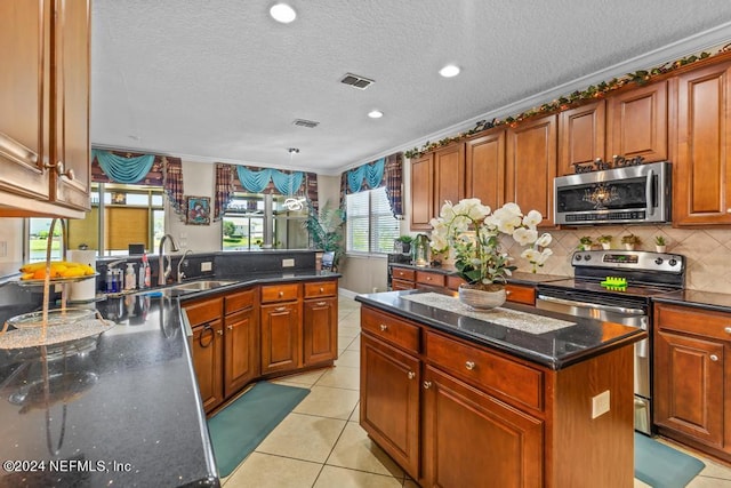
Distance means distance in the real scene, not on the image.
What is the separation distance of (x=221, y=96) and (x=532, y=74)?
115 inches

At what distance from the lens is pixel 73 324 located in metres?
1.40

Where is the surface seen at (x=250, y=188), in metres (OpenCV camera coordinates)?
(-2.12, -1.03, 6.48)

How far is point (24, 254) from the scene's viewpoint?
4289mm

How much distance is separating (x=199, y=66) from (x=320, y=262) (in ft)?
11.7

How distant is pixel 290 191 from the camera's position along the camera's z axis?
22.5ft

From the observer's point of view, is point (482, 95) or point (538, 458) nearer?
point (538, 458)

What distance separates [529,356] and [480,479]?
1.91ft

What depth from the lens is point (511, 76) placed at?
3.06 meters

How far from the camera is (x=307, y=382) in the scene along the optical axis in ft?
10.3

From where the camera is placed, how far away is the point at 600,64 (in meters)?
2.85

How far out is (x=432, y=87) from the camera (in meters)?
3.29

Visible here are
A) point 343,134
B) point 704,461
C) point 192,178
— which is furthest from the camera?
point 192,178

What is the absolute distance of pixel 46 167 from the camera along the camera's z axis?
0.71 metres

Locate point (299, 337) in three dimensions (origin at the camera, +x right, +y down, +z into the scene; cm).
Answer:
(-60, 86, 322)

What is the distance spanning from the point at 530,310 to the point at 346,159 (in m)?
5.05

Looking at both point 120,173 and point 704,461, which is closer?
point 704,461

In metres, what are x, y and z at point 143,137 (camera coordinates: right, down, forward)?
(-3.11, -1.49, 4.92)

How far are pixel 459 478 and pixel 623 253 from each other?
2.38 m

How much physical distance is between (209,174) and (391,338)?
5495 mm

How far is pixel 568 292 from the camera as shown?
2.74 m

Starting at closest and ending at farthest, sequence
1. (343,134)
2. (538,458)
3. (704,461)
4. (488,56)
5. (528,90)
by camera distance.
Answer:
(538,458) < (704,461) < (488,56) < (528,90) < (343,134)

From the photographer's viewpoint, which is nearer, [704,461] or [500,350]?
[500,350]
